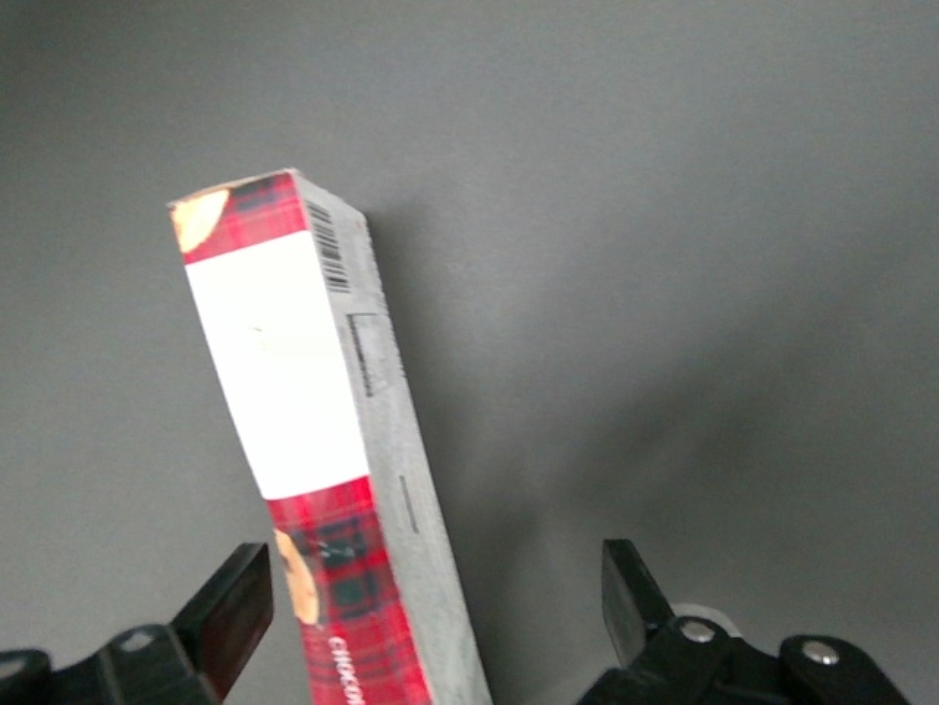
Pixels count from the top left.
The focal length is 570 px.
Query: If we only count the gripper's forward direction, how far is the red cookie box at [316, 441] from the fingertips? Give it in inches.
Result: 0.6in.
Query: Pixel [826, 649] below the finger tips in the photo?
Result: Yes.
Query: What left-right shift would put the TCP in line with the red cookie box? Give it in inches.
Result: 1.4in left.
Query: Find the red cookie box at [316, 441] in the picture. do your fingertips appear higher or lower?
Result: Lower.
